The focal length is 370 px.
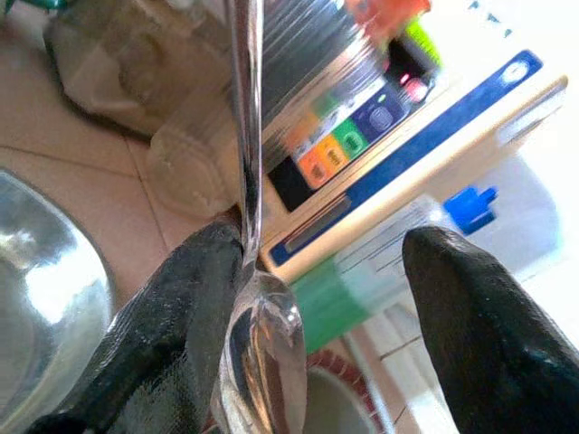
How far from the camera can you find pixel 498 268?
72 mm

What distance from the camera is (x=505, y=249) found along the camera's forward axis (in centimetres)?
40.6

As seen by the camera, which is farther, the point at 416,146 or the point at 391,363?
the point at 391,363

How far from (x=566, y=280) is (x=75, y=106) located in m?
0.495

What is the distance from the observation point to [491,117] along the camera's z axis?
0.828 feet

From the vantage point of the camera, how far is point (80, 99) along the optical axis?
0.911 ft

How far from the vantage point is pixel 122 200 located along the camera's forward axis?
27.6cm

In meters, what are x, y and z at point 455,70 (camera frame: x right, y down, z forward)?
(0.121, -0.105, 0.267)

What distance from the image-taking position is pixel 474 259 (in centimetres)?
7.5

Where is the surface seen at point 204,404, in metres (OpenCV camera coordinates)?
(-0.017, 0.037, 0.069)

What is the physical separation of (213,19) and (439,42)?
172 mm

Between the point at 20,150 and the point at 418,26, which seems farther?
the point at 418,26

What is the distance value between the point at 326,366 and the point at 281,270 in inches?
4.76

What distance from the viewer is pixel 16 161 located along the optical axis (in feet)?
0.737

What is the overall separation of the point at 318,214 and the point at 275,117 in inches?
3.51

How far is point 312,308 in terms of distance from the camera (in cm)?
30.2

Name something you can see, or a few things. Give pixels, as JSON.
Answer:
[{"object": "metal spoon", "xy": [258, 353]}]

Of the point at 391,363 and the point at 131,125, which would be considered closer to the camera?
the point at 131,125
